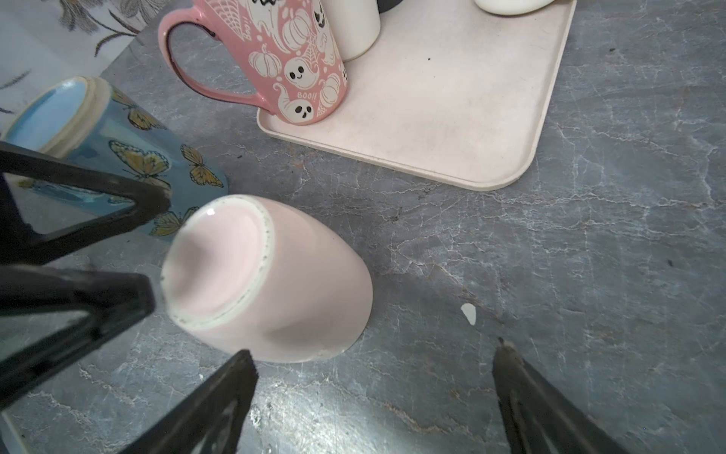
How far left/right must the TCP travel to sit in line with the blue butterfly mug at pixel (81, 123)? A rough figure will do. 177mm left
Check whether the handle at pixel (193, 16) sits less than 600mm away from the jaw tips. Yes
Would the blue butterfly mug at pixel (81, 123) remain out ahead of the end effector after it moves 200mm forward? No
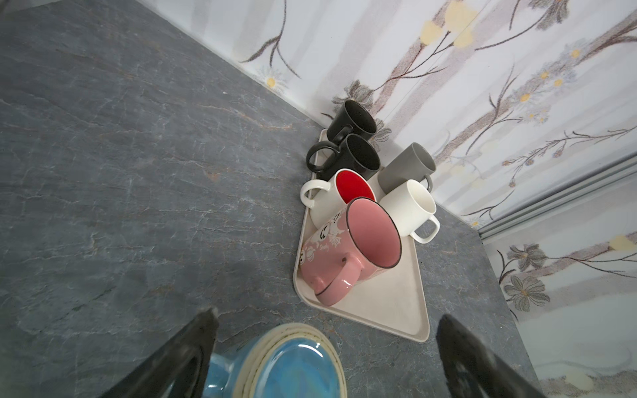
How far left/right must the TCP travel to sit in line with the beige tray at pixel (383, 303)? A rough figure will do. 99mm right
Check whether the black mug at pixel (341, 127) sits less than 600mm away from the jaw tips. Yes
Would the beige tray at pixel (383, 303) remain out ahead of the end effector after it moves 100mm forward? Yes
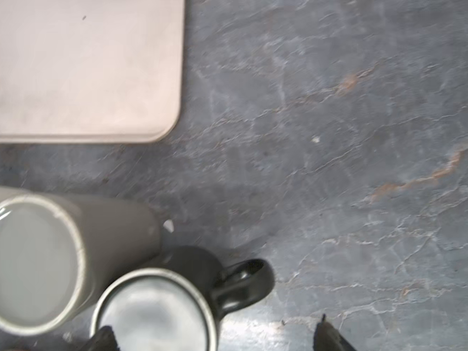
How far left/right must the TCP travel to sit in line with the handle at pixel (245, 284)? A rough figure will do. 23mm right
Check whether the mug at pixel (166, 305) sits less than 100mm away from the jaw tips. Yes
Would the handle at pixel (245, 284) remain out ahead of the end effector after it moves 25mm forward? Yes
